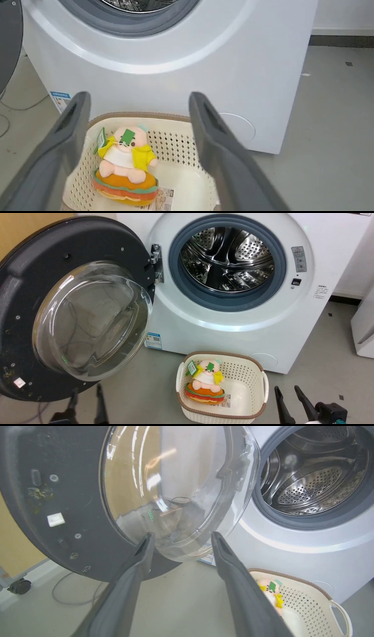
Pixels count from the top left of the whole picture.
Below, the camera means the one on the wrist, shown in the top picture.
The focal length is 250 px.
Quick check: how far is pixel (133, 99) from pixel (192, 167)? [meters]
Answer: 0.209 m
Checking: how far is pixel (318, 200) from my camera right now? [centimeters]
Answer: 56.7 cm
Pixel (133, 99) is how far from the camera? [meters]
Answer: 0.582 m
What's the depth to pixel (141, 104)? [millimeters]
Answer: 589 mm
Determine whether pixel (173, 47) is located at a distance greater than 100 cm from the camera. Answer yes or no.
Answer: no
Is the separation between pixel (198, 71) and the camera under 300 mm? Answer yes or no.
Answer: no
